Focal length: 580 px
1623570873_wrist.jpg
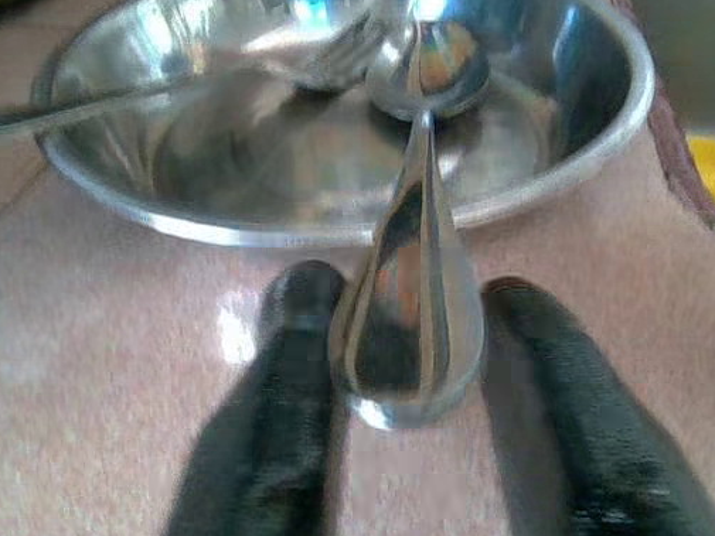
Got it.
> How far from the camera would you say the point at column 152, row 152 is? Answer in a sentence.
It's about 170 mm away.
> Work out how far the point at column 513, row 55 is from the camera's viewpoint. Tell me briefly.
193 mm.
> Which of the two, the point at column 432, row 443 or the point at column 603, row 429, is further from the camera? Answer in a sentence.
The more distant is the point at column 432, row 443.
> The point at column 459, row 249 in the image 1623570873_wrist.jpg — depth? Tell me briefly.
Around 101 mm.
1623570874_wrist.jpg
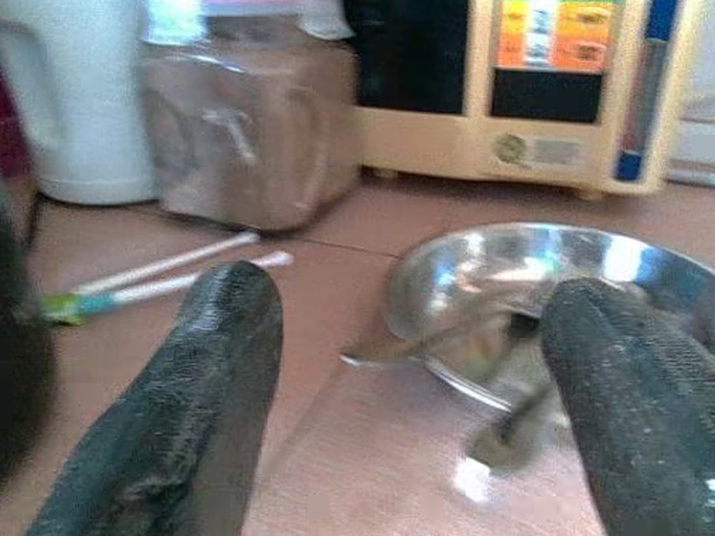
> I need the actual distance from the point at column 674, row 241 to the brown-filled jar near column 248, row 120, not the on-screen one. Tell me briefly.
Roughly 280 mm in a straight line.
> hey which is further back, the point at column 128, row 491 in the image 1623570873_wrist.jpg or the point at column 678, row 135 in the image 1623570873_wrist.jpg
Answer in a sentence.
It would be the point at column 678, row 135 in the image 1623570873_wrist.jpg.
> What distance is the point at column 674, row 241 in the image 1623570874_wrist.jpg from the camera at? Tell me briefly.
Around 363 mm.
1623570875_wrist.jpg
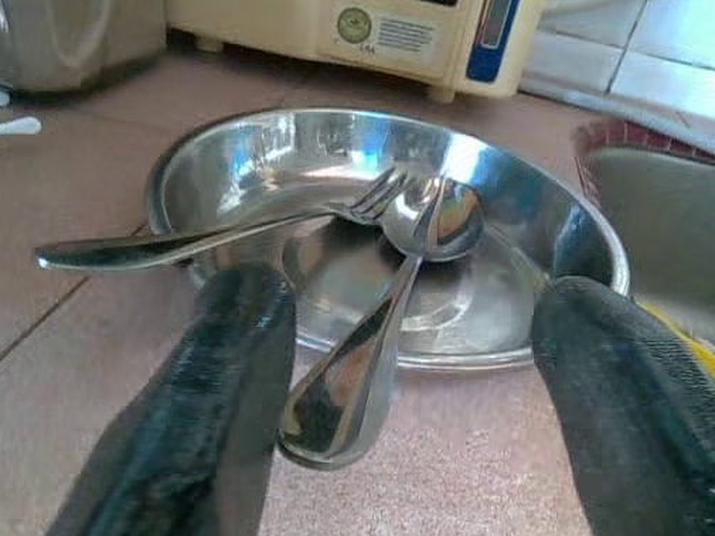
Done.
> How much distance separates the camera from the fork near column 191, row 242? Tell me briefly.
159 mm.
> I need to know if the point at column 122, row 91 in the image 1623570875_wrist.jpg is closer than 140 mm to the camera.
no
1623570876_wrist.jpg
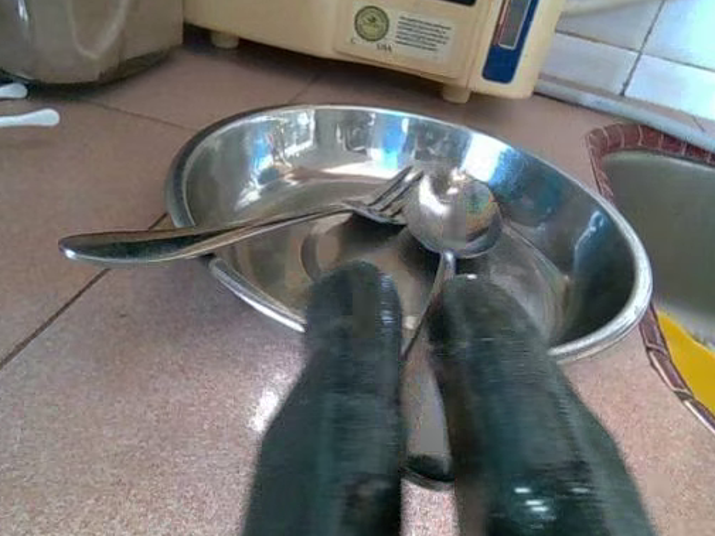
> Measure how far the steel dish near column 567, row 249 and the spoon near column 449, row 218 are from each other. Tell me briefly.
approx 48 mm
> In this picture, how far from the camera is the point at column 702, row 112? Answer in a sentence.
The point at column 702, row 112 sits about 468 mm away.
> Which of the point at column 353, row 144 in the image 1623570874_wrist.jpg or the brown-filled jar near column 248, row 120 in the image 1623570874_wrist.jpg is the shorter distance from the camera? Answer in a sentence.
The brown-filled jar near column 248, row 120 in the image 1623570874_wrist.jpg is closer.
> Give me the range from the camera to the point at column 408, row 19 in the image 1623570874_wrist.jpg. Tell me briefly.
Maybe 372 mm.
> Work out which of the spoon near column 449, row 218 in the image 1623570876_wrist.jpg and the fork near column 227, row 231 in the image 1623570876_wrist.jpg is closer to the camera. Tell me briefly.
The fork, by the look of it.
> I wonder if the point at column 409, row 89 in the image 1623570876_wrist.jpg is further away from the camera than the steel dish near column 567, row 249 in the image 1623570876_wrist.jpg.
yes
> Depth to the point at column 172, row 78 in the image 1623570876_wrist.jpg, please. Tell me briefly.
324 mm from the camera.
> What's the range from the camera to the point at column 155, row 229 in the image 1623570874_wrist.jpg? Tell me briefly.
Roughly 387 mm from the viewpoint.
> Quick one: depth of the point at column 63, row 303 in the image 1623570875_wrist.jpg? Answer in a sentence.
It's roughly 181 mm from the lens.
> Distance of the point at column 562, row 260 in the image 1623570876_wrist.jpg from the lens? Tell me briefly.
About 215 mm.
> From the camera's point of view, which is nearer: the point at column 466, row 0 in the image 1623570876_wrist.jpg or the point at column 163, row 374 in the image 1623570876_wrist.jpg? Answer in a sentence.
The point at column 163, row 374 in the image 1623570876_wrist.jpg is closest.
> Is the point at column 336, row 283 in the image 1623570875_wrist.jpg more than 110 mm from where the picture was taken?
yes
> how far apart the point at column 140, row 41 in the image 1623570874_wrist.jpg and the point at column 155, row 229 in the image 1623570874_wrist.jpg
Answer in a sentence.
It's about 119 mm.
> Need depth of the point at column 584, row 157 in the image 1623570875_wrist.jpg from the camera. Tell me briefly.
Maybe 362 mm.
